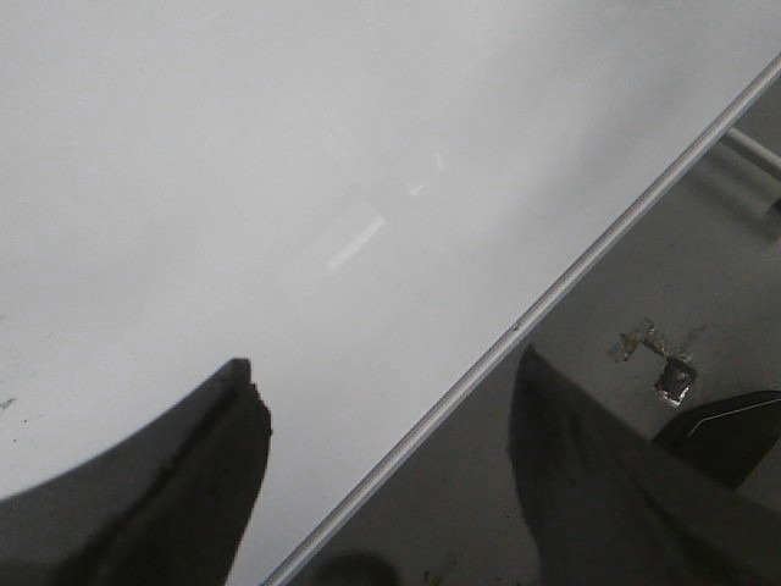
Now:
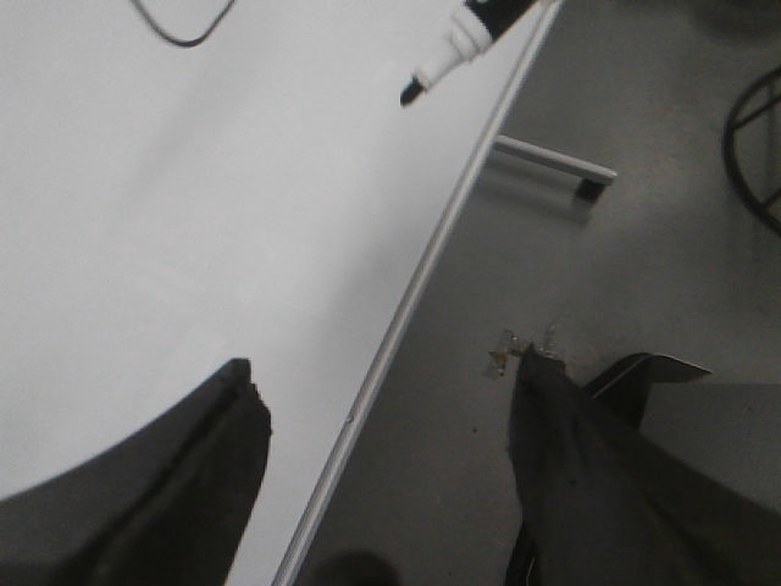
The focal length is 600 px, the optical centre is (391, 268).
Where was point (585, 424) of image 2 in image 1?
on the gripper
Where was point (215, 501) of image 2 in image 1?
on the gripper
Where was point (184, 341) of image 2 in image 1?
[411, 202]
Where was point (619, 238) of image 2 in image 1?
out of view
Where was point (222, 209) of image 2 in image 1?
[485, 89]
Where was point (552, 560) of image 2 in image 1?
on the gripper
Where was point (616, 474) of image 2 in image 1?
on the gripper
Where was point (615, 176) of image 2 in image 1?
out of view
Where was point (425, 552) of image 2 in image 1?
[492, 490]
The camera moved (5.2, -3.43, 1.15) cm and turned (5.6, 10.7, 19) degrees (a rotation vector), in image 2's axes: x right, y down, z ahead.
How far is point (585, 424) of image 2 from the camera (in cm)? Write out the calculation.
Same point in image 1: it moves with the camera, so can't triangulate
Estimated depth ≈ 8.8 cm
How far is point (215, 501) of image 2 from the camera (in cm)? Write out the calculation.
Same point in image 1: it moves with the camera, so can't triangulate
Estimated depth ≈ 8.7 cm
